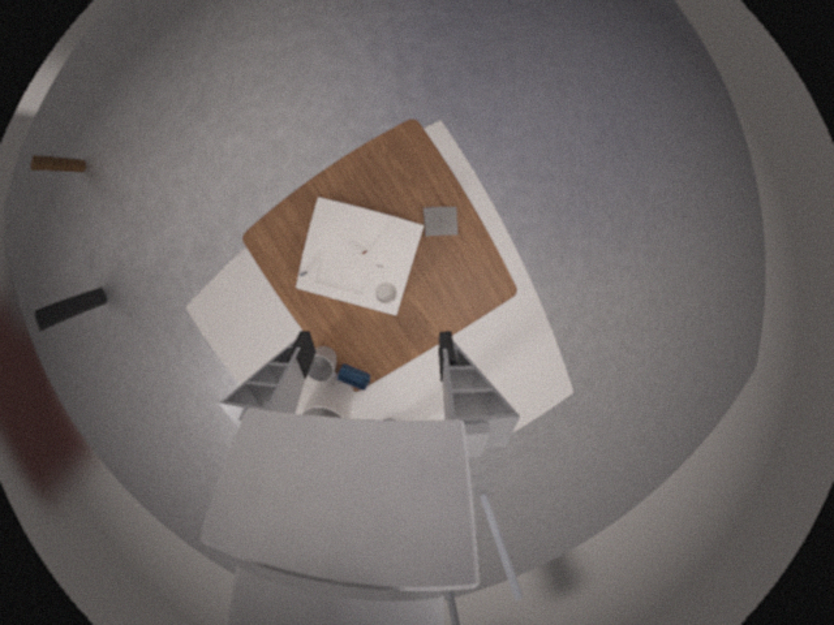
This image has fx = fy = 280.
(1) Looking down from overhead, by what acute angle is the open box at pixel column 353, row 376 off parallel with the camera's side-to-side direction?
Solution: 26°
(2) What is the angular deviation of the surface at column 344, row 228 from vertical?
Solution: 90°
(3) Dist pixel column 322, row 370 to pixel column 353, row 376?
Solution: 2.8 in
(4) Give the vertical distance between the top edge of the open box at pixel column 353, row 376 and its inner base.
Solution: 0.9 in
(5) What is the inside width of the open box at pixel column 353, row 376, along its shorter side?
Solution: 1.2 in
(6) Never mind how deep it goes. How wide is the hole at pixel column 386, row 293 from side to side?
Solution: 1.5 in
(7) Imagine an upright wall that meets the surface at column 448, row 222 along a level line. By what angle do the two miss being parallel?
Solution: 89°
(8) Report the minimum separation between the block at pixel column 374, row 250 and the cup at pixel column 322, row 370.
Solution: 4.8 in
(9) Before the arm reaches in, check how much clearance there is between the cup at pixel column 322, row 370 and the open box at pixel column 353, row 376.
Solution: 0.5 in
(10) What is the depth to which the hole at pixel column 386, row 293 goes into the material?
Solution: 0.7 in
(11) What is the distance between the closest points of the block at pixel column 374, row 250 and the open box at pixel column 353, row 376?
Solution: 6.1 in
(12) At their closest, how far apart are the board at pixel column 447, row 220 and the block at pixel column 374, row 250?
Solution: 0.4 in
